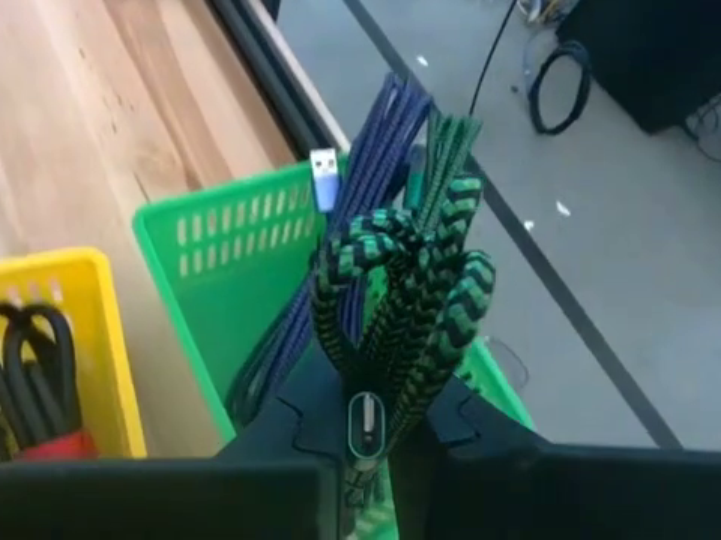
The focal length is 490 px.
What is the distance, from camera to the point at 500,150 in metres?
1.692

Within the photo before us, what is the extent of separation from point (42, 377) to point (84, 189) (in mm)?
122

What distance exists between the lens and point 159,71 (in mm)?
297

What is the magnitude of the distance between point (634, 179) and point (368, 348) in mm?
2048

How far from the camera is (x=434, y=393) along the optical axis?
6.5 centimetres

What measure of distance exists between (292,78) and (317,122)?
3.7 cm

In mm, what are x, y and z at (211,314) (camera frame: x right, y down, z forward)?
(-73, 22, 231)

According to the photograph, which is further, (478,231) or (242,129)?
(478,231)

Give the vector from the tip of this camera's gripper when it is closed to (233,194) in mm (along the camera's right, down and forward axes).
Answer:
(-54, -52, 95)

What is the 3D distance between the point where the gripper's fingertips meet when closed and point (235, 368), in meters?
0.133

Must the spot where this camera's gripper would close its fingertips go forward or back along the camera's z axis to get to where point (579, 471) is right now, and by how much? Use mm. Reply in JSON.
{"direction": "back", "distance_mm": 70}

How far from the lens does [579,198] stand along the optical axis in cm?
170.6

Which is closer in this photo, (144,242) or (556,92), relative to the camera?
(144,242)

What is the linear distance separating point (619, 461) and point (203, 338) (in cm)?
21.1

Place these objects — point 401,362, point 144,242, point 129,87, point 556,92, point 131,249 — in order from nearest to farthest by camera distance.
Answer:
point 401,362
point 144,242
point 131,249
point 129,87
point 556,92

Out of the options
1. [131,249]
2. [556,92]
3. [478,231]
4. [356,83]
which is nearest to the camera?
[131,249]

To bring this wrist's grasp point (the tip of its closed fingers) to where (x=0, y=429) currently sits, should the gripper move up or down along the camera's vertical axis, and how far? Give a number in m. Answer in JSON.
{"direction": "down", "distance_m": 0.034}

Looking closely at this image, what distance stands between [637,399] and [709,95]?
1.169 m

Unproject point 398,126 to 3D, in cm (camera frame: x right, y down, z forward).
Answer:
(1.5, -6.0, 20.5)

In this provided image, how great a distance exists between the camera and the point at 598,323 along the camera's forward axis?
147.9 cm

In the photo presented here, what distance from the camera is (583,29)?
2018 mm

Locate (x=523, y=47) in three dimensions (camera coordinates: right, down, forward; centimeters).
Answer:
(65.1, -90.1, 203.8)

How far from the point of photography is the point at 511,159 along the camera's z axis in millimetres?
1687

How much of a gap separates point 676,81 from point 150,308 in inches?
85.10

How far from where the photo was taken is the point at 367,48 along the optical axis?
1.754 m

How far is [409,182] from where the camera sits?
0.215 meters

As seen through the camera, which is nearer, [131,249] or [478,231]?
[131,249]
